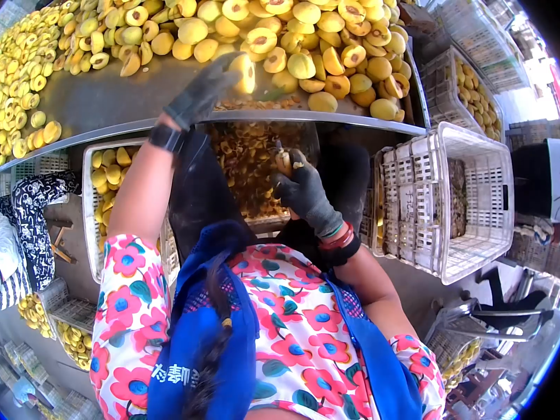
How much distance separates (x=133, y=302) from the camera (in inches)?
6.89

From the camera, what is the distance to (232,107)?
0.446 m

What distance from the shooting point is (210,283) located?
0.253 m

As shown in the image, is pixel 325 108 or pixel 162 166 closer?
pixel 162 166

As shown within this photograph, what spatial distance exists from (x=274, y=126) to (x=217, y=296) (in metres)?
0.621

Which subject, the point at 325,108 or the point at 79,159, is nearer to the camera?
the point at 325,108

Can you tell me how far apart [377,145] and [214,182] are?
0.816 meters

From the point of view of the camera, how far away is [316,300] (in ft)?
0.911

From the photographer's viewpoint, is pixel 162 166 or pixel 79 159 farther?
pixel 79 159

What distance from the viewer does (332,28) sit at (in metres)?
0.360

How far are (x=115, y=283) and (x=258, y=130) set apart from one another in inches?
25.33

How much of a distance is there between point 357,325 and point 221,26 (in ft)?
2.047

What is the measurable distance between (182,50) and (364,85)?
0.458 metres

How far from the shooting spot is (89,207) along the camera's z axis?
1.813 feet

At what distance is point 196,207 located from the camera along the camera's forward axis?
38.8cm

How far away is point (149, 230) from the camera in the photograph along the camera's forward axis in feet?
0.947

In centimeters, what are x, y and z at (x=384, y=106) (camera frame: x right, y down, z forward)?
(26.0, -24.8, 43.6)

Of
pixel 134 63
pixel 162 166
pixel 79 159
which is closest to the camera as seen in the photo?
pixel 162 166

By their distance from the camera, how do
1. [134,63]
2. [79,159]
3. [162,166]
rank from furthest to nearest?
[79,159] → [134,63] → [162,166]

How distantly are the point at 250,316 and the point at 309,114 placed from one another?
0.393 meters

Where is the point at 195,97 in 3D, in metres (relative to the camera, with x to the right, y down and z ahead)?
(-0.121, -0.165, 0.266)

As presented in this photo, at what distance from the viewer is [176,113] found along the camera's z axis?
0.889 feet

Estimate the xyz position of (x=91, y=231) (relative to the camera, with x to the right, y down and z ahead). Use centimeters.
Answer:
(-69.4, 8.6, 57.1)
